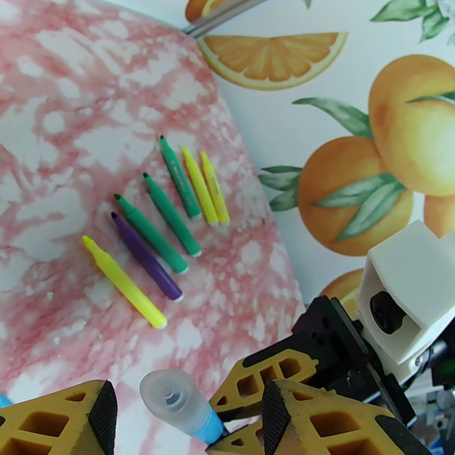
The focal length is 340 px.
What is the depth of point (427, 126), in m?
0.525
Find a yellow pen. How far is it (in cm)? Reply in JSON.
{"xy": [105, 262], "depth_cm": 29.6}
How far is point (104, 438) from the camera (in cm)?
7.6
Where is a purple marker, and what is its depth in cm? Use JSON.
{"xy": [140, 249], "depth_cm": 33.9}
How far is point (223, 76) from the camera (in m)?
0.713
